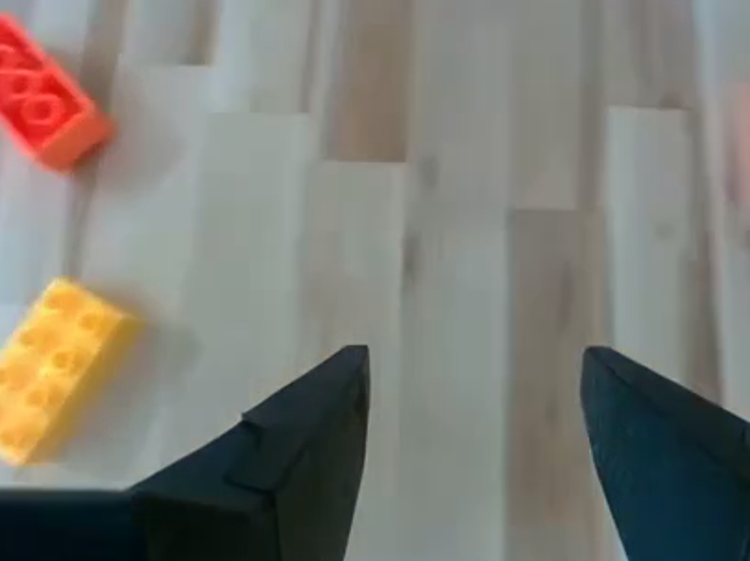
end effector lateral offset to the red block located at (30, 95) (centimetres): left 17.7
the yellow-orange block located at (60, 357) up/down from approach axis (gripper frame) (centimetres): down 5.1
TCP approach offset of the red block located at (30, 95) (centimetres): 15.9
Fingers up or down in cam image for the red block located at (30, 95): up
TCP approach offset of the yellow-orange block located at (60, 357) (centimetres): 10.2
